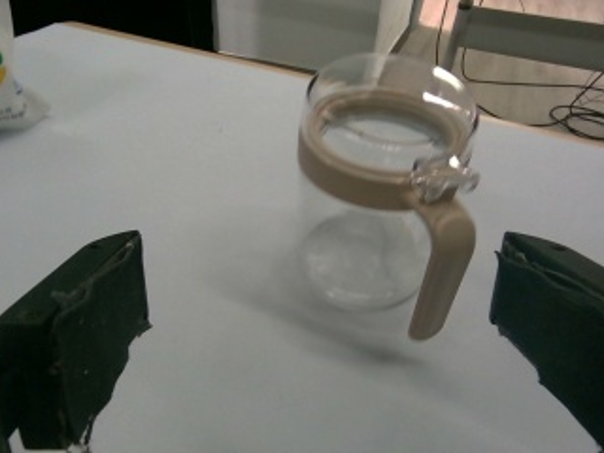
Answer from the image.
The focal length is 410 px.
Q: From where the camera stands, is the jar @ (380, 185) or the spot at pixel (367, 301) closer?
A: The jar @ (380, 185)
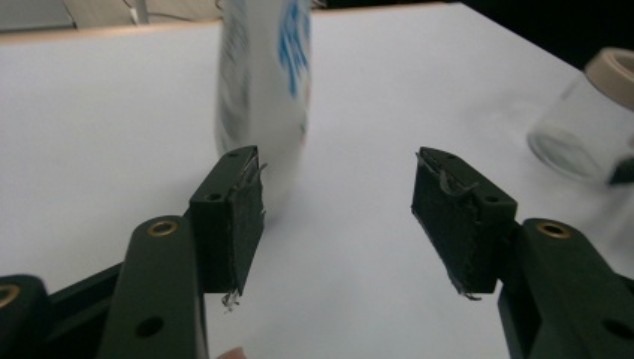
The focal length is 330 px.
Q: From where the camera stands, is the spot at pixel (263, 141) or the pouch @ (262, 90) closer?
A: The pouch @ (262, 90)
